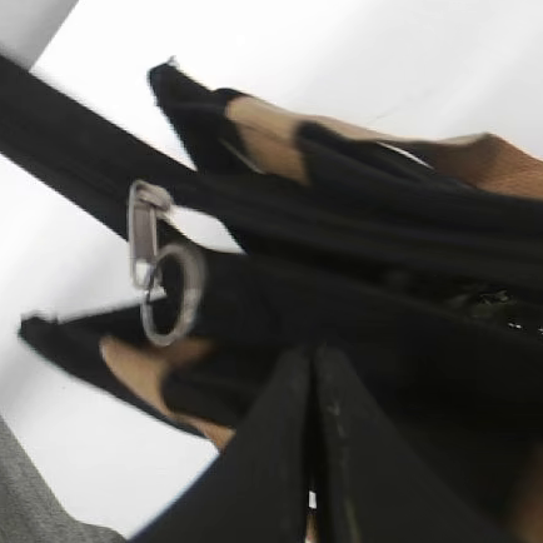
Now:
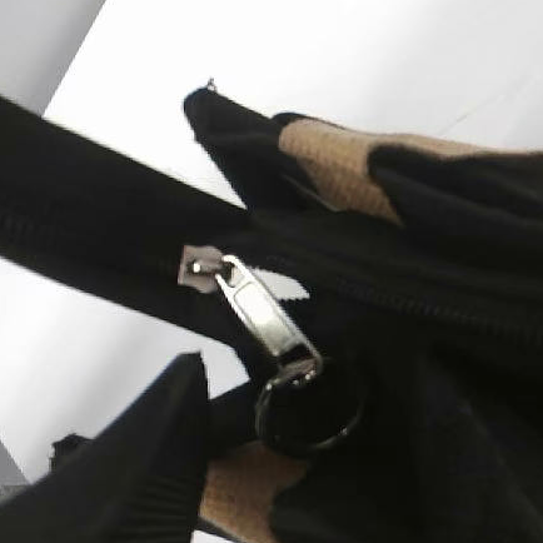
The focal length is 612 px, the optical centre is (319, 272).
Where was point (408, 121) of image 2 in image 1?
[337, 113]
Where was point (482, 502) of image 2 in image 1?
on the gripper
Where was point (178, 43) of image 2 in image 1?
[149, 24]
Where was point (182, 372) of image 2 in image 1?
on the gripper
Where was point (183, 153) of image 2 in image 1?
[147, 123]
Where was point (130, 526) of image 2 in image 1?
on the gripper
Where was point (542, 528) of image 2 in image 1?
on the gripper
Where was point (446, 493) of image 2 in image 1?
on the gripper
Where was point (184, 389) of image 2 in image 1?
on the gripper
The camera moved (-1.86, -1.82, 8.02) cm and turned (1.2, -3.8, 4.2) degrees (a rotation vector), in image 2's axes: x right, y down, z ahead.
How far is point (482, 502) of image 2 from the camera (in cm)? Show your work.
Match in image 1: it moves with the camera, so can't triangulate
Depth by eye: about 8.2 cm
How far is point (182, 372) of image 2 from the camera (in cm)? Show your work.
Match in image 1: it moves with the camera, so can't triangulate
Depth by eye: about 10.6 cm
